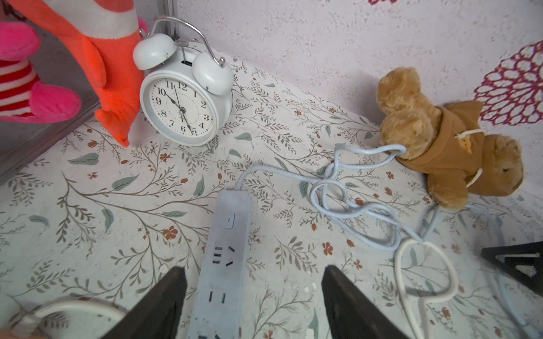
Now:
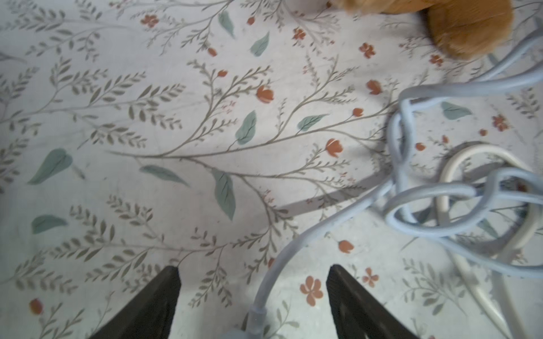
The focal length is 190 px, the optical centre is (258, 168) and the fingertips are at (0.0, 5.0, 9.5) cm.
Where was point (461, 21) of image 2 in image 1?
[441, 185]
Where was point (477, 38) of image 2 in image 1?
[448, 197]
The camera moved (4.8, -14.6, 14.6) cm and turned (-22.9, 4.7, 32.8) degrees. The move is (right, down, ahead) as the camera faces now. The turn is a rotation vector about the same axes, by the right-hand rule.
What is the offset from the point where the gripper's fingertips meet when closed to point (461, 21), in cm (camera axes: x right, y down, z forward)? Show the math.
In image 1: (441, 185)
Lens distortion: small
With the camera's turn undone = (441, 185) rotated by (22.9, -4.7, -32.8) degrees = (396, 3)
Disparity in x = 396 − 461 = -65 px
Pixels from centre = 396 − 258 = 138 px
Depth = (focal length × move right − pixels from centre × move ahead) ÷ disparity = (190 × 4.8 − 138 × 14.6) ÷ (-65) = (912 − 2014.8) ÷ (-65) = -1102.8 ÷ (-65) = 17.0 cm
Right of the camera ≈ 18.3 cm
Down from the camera ≈ -12.3 cm
From the fingertips = (right, down, depth) − fingertips = (18.3, -12.3, 17.0) − (0.0, 5.0, 9.5) = (18.3, -17.3, 7.5) cm
Between the fingers? no
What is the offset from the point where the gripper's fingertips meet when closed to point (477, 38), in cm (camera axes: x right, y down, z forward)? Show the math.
In image 1: (448, 197)
Lens distortion: small
With the camera's turn undone = (448, 197) rotated by (22.9, -4.7, -32.8) degrees = (405, 13)
Disparity in x = 405 − 477 = -72 px
Pixels from centre = 405 − 258 = 147 px
Depth = (focal length × move right − pixels from centre × move ahead) ÷ disparity = (190 × 4.8 − 147 × 14.6) ÷ (-72) = (912 − 2146.2) ÷ (-72) = -1234.2 ÷ (-72) = 17.1 cm
Right of the camera ≈ 19.8 cm
Down from the camera ≈ -10.9 cm
From the fingertips = (right, down, depth) − fingertips = (19.8, -10.9, 17.1) − (0.0, 5.0, 9.5) = (19.8, -15.9, 7.6) cm
Between the fingers? no
